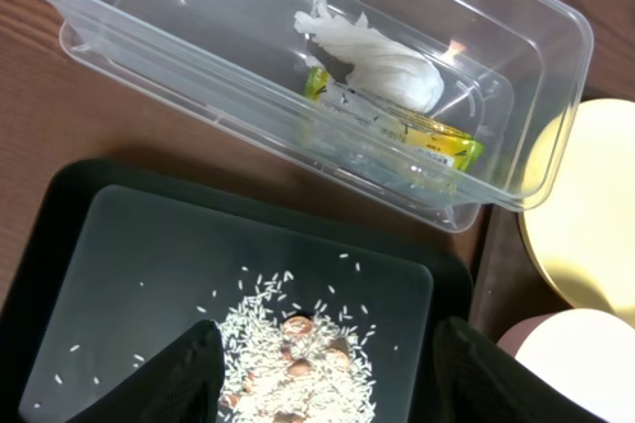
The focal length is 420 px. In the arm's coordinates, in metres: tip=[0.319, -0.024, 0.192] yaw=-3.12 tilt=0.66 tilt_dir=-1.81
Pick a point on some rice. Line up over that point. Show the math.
Rice: pixel (303, 354)
Where the gripper would land: (265, 293)
Offset right in the picture ≈ 0.026 m
Offset up in the picture ≈ -0.041 m
Picture right, in the arm's axes = (cos(yaw), sin(yaw)) = (cos(-3.12), sin(-3.12)) = (-1.000, -0.022)
Picture up, in the arm's axes = (-sin(yaw), cos(yaw)) = (0.022, -1.000)
Move = offset right × picture right + offset up × picture up = 0.026 × (-1.000, -0.022) + (-0.041) × (0.022, -1.000) = (-0.027, 0.040) m
New position = tip + move = (0.319, -0.024) + (-0.027, 0.040) = (0.292, 0.016) m
Distance to move = √((-0.027)² + 0.040²) = 0.048 m
Lined up to begin with (within 0.02 m)? 0.048 ≥ 0.02, so no
